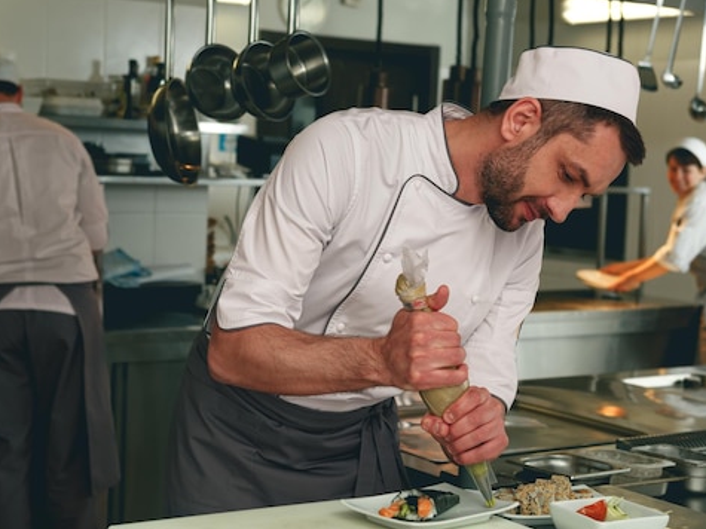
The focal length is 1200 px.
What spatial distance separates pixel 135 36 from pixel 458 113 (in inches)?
135

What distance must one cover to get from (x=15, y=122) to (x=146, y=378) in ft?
3.51

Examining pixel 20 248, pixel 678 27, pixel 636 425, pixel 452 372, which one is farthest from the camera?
pixel 20 248

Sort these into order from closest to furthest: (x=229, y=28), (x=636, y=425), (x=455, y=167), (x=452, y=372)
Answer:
(x=452, y=372)
(x=455, y=167)
(x=636, y=425)
(x=229, y=28)

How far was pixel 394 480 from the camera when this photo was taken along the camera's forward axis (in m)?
2.29

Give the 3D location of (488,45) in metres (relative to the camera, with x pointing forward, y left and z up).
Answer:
(2.25, -0.25, 0.41)

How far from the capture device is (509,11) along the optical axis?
221 centimetres

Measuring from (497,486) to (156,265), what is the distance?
3.46m

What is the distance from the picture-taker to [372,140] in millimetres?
2058

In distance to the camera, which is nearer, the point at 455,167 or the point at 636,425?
the point at 455,167

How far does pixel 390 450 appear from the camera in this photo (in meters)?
2.29

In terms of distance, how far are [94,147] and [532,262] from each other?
303cm

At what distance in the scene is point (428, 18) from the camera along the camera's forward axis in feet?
25.5

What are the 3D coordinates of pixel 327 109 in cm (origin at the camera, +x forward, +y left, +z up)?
(739, 16, 96)

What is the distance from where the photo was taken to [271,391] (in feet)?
6.23

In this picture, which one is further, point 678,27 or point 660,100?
point 660,100

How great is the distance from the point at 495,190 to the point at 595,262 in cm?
553

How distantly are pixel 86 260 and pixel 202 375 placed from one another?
2093 mm

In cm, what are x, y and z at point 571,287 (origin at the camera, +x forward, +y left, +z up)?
(744, -135, -14)

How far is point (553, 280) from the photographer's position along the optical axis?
760cm

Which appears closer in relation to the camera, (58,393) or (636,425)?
(636,425)

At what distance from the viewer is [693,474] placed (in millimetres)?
2129

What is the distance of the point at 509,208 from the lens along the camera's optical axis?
6.52 ft
